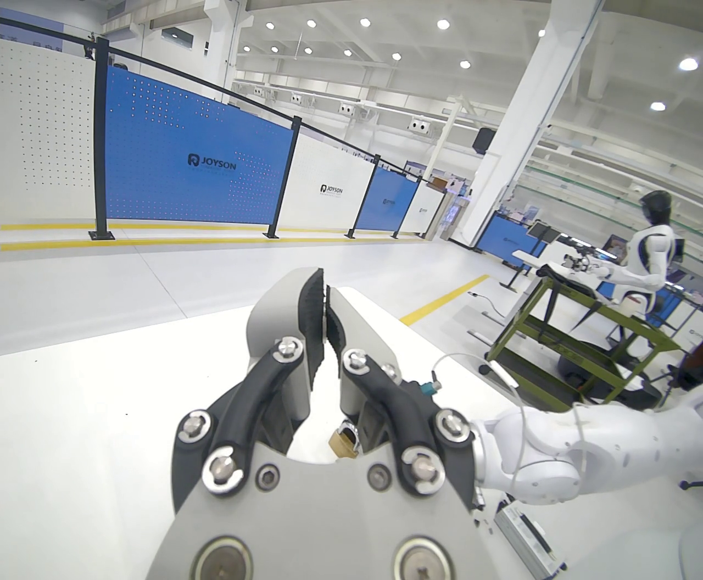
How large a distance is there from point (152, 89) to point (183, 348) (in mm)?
1858

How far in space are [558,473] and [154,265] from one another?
1966 mm

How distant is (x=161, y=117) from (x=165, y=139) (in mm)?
133

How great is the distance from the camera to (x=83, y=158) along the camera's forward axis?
1.416 meters

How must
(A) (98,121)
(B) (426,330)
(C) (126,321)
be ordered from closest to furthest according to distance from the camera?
(C) (126,321)
(A) (98,121)
(B) (426,330)

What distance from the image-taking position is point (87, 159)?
1435 mm

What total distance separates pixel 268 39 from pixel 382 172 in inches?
228.46

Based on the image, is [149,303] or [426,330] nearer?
[149,303]

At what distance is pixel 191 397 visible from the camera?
1.262 ft

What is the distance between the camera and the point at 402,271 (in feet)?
10.435

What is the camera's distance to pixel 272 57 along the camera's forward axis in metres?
6.214

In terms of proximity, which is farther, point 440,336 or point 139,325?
point 440,336

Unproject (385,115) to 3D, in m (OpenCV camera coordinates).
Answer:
(1.239, -4.133, 5.974)

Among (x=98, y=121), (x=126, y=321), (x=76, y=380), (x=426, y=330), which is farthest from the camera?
(x=426, y=330)

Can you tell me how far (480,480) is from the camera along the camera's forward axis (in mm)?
301

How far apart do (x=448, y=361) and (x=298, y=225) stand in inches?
100.99

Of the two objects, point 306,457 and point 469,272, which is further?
point 469,272

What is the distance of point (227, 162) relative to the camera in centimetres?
203.6

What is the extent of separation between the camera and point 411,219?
4567 mm

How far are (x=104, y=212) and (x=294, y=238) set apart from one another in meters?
1.614

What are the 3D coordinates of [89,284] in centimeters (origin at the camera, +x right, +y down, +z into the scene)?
(-126.6, -4.7, 130.4)

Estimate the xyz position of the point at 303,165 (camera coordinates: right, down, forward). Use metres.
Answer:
(-0.287, -1.252, 2.555)

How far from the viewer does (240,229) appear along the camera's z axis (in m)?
2.563
